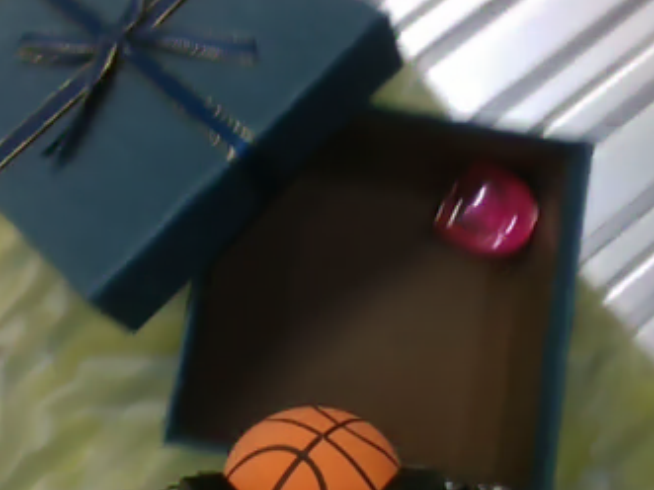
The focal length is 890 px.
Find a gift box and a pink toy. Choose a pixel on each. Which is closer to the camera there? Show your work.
Gift box: at (131, 97), depth ≈ 33.1 cm
Pink toy: at (487, 214), depth ≈ 39.2 cm
Compare the depths: 33.1 < 39.2
Closer: gift box
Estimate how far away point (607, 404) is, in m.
0.405
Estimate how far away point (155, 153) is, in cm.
31.7
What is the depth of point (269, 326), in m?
0.396
